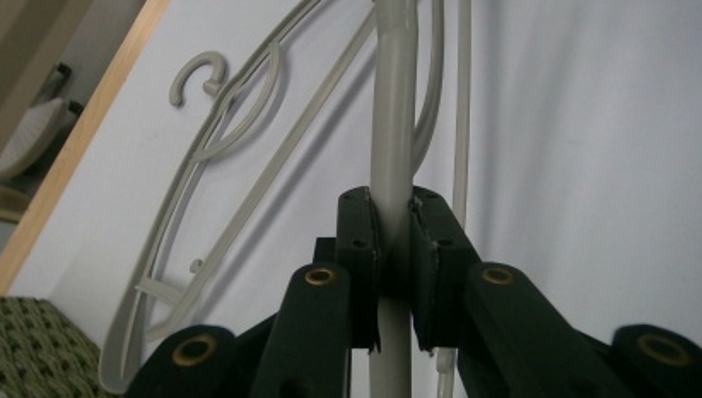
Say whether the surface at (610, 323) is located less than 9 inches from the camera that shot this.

Yes.

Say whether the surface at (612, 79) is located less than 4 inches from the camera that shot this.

No.

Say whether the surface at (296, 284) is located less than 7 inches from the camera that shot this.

Yes.

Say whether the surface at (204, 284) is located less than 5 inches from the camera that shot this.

No.

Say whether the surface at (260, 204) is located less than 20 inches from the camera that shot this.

Yes.

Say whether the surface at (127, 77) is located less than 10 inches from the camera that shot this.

No.

